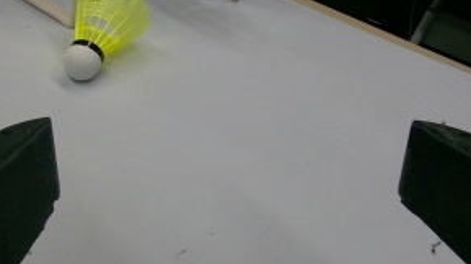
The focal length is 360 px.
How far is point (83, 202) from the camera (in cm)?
18.3
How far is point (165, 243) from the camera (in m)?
0.172
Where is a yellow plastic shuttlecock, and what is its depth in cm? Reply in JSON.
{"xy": [111, 23], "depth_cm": 27.2}
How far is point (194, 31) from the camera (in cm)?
36.3
